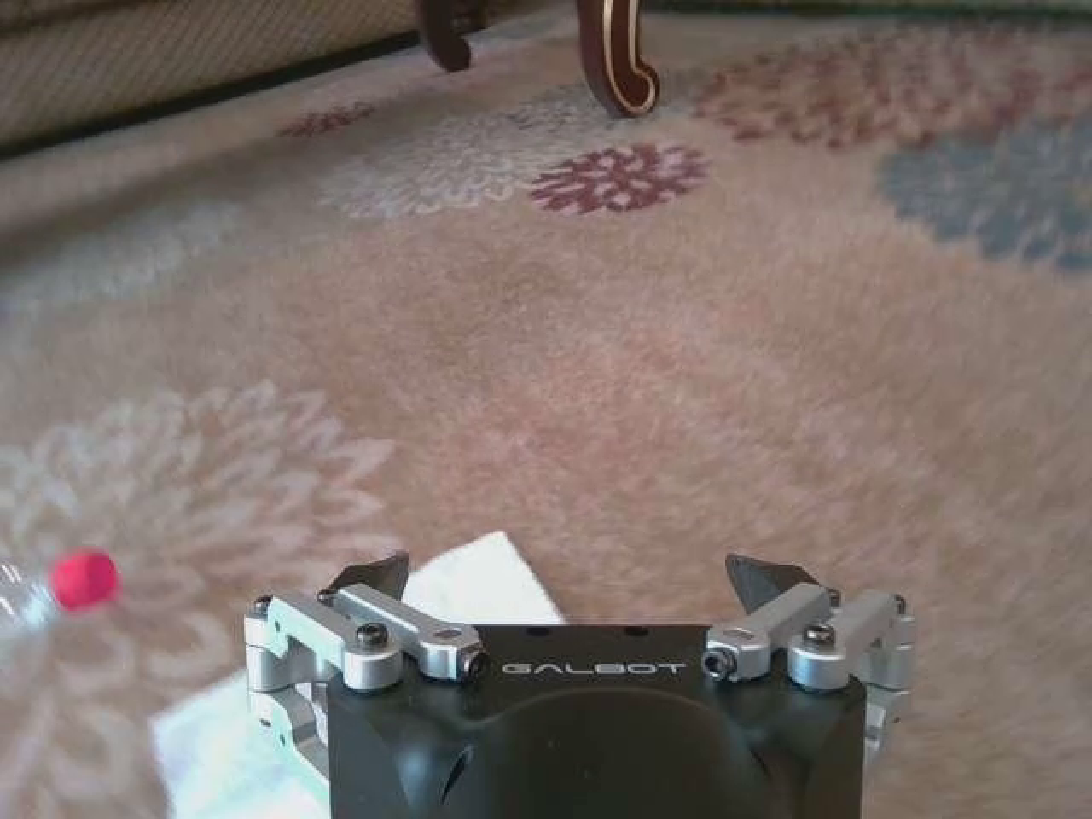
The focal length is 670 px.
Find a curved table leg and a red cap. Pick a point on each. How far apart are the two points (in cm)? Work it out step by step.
Curved table leg: pixel (623, 81), depth ≈ 93.1 cm
Red cap: pixel (86, 575), depth ≈ 35.5 cm
Gap across the image ≈ 66.2 cm
Depth gap = 93.1 - 35.5 = 57.6 cm
Straight-line distance = √(gap across the image² + depth gap²) = √(66.2² + 57.6²) = 87.8 cm
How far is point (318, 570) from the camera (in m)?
0.385
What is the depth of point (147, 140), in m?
1.506
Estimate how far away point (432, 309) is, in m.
0.610
